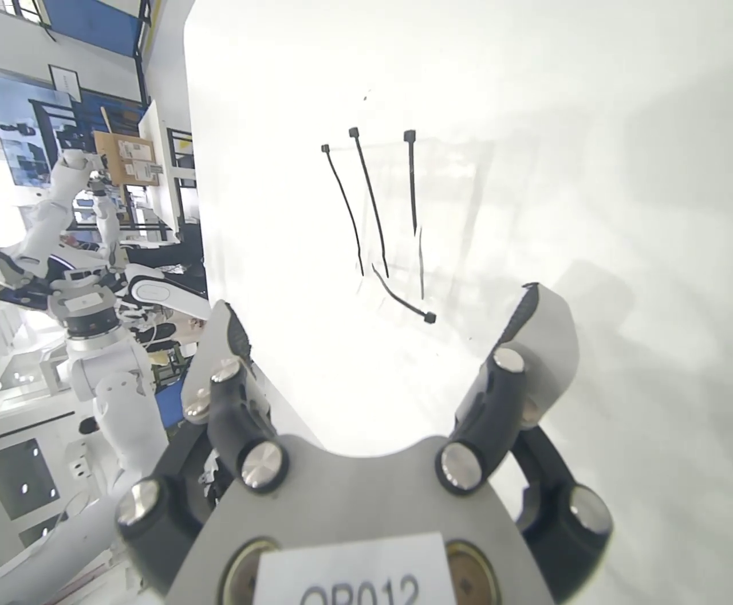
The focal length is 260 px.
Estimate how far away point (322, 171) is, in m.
0.24
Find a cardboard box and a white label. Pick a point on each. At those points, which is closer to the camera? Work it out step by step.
Cardboard box: at (130, 156), depth ≈ 132.1 cm
White label: at (90, 299), depth ≈ 40.8 cm
Depths: 40.8 < 132.1
Closer to the camera: white label
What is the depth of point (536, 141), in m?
0.12
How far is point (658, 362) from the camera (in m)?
0.10
